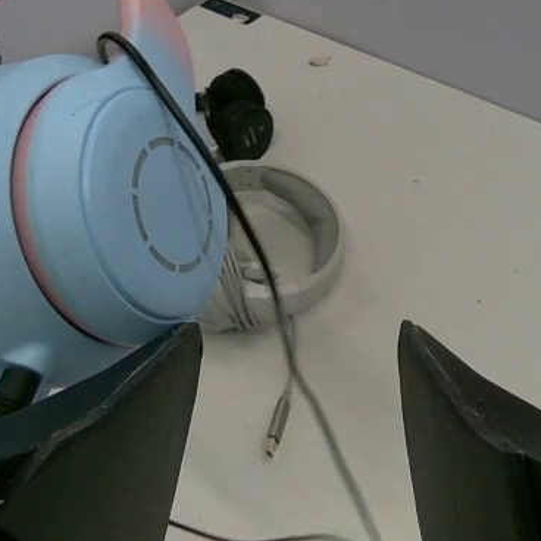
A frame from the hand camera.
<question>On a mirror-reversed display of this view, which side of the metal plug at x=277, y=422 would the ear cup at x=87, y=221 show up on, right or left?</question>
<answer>Right.</answer>
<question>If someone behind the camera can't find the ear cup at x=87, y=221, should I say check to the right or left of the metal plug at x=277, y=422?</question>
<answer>Left.</answer>
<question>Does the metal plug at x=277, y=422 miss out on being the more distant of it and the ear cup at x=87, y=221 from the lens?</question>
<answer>No.</answer>
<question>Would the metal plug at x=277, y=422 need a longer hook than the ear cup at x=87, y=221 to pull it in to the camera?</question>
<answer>Yes.</answer>
